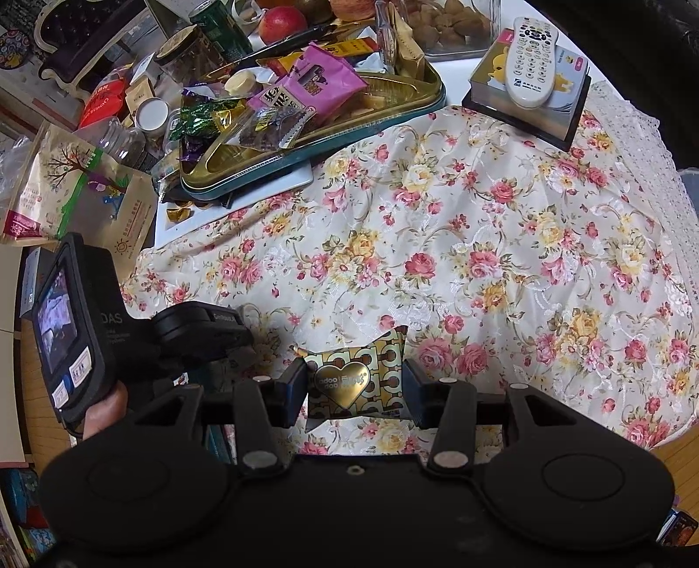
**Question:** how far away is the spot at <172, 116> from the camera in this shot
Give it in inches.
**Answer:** 13.9 in

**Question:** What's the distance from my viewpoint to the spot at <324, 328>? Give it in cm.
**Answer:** 28.2 cm

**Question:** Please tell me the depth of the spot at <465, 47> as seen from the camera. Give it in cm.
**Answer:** 29.8 cm

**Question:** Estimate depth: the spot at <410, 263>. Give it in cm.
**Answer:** 27.0 cm

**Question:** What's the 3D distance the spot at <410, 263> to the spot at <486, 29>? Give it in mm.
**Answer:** 306 mm

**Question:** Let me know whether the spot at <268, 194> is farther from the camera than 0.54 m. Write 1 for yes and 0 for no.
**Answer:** 0

